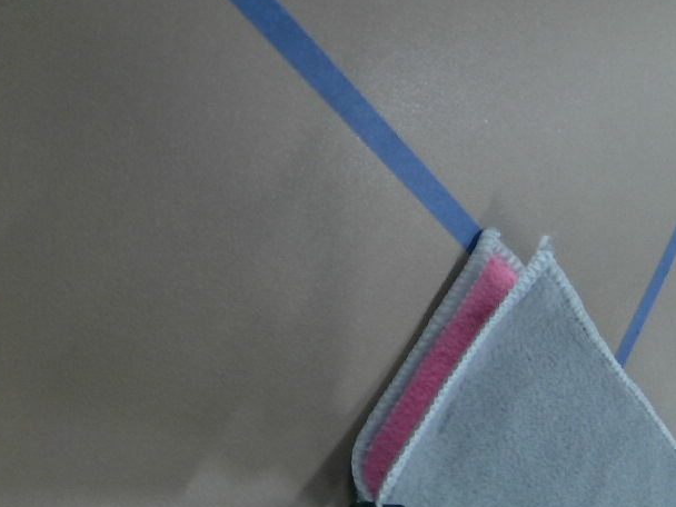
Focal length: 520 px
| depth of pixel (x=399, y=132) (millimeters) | 165 |
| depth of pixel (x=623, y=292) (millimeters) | 235 |
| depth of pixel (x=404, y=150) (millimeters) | 167 |
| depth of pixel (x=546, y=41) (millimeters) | 194 |
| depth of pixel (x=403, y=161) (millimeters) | 167 |
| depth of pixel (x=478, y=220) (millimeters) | 186 |
